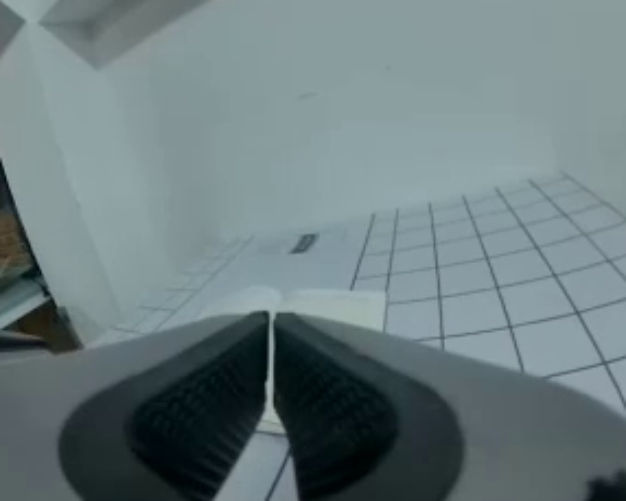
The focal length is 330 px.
Input: Guess how far point (307,138) is from the lens.
Output: 66.1 cm
Input: From where this photo was taken, how far away is point (379,5)?
Output: 49.6 cm
Input: So how far is point (307,138) from point (314,362)?
Output: 62.6 cm
Input: please estimate depth for point (316,134)
Output: 65.2 cm
Input: Work out how far point (314,362) is from the camera's viewpoint.
Output: 9.2 cm
Input: At what distance from the camera does point (31,169) appear?
Output: 71.1 cm
Input: What depth does the camera see point (366,294) at?
Output: 44.0 cm
Input: How far does the camera sit from point (1,226)?
Output: 124.4 cm
